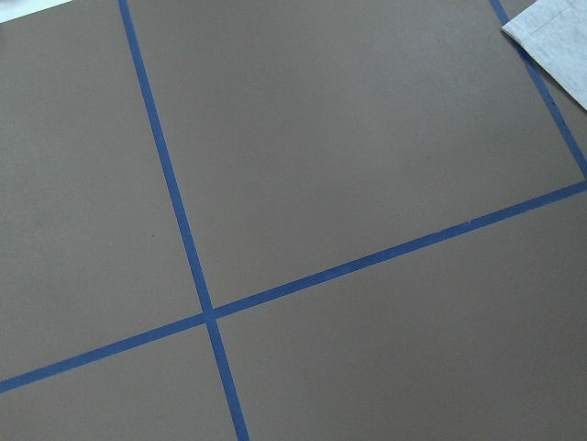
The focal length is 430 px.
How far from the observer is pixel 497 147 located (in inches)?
17.26

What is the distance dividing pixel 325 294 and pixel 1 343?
0.315 metres

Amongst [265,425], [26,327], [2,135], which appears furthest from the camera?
[2,135]

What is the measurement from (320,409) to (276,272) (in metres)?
0.130

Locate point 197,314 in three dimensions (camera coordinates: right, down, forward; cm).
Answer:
(-9.2, 8.8, 40.9)

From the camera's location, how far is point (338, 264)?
1.364ft

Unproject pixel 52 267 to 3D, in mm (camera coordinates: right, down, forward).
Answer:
(-240, 44, 424)

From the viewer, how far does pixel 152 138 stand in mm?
454

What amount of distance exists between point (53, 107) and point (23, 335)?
9.54 inches

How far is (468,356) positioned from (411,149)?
0.682ft

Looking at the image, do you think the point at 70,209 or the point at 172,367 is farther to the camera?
the point at 70,209

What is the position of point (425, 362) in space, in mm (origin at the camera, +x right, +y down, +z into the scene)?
(120, 128, 392)

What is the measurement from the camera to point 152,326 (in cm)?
40.7

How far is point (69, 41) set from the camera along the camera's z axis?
1.593 ft

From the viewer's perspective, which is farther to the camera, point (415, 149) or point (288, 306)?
point (415, 149)

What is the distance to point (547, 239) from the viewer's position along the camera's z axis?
1.360ft

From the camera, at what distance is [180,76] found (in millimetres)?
470

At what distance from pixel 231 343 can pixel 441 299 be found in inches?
7.98

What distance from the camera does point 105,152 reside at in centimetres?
45.2

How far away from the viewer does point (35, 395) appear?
0.395 metres

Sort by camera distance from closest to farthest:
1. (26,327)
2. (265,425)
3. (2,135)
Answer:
1. (265,425)
2. (26,327)
3. (2,135)

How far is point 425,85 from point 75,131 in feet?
1.242
